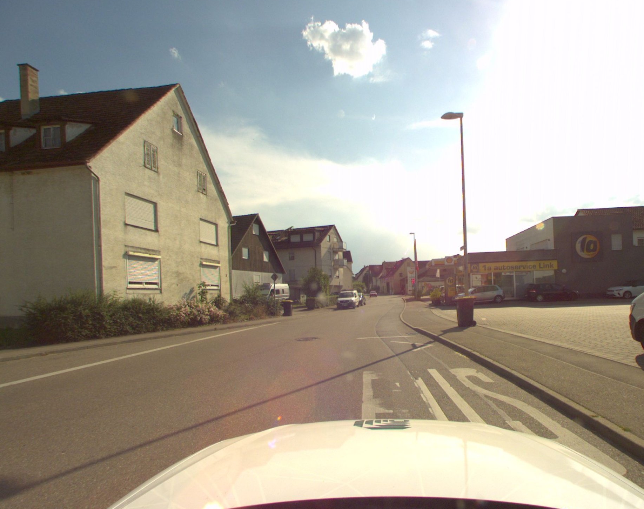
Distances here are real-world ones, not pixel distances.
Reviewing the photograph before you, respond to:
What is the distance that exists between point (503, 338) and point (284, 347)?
19.7ft

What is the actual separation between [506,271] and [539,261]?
2.72 meters

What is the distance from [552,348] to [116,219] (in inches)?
668

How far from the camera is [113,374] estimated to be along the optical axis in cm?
742

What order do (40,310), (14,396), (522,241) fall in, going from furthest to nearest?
(522,241)
(40,310)
(14,396)

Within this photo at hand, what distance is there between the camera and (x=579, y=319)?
33.6 feet

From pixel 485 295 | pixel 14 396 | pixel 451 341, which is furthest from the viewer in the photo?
pixel 485 295

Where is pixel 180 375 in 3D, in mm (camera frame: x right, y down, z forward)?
(-2614, 2299, 6784)

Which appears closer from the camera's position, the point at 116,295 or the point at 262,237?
the point at 116,295

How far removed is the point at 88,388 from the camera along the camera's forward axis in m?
6.34

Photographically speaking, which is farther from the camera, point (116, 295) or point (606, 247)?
point (606, 247)

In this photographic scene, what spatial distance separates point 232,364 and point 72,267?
11.0 metres

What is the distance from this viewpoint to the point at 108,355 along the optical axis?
9.90 metres

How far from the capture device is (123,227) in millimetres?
16579

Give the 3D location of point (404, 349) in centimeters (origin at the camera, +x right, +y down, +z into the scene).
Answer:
(211, 238, 820)

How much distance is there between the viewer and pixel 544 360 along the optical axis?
5.57 metres

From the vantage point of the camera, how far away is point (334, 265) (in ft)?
184

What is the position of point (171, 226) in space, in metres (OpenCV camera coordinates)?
(-7.57, -1.33, 19.50)

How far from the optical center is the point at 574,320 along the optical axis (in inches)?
400

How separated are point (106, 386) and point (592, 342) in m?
9.85

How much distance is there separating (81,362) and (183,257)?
11.4m

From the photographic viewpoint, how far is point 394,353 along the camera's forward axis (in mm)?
7785

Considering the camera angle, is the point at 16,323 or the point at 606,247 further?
the point at 606,247
